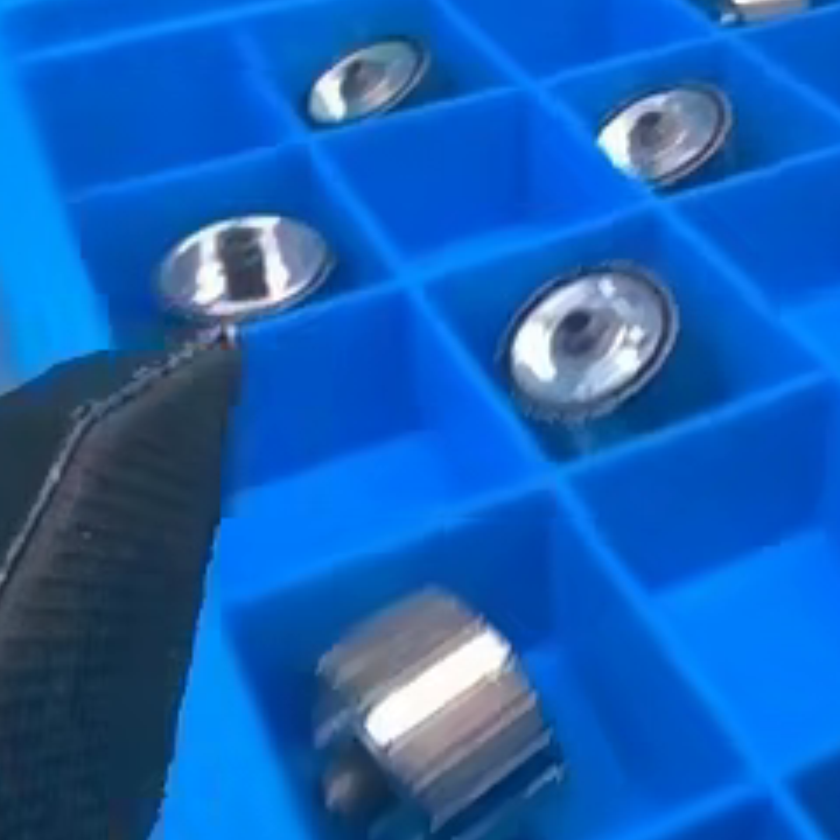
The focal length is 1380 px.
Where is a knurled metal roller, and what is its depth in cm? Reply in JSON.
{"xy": [435, 747], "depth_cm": 17.5}
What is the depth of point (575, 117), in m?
0.312
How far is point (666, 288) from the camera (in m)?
0.250
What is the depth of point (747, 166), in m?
0.315
